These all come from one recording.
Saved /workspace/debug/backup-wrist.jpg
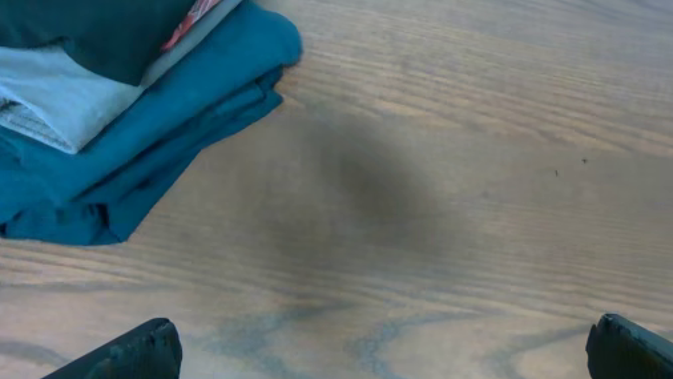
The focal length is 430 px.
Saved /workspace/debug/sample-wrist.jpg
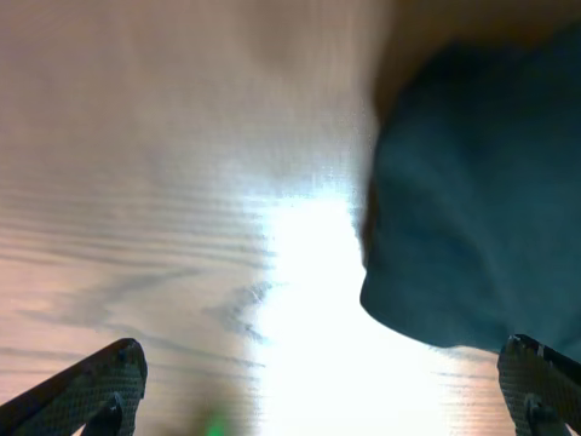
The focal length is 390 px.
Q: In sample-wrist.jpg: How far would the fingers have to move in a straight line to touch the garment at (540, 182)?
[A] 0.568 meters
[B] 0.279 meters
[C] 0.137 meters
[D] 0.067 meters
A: [C] 0.137 meters
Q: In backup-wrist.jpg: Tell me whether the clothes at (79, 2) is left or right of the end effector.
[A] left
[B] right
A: [A] left
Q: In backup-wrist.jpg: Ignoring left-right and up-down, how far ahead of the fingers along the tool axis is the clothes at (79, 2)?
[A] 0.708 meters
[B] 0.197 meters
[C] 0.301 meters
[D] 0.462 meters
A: [B] 0.197 meters
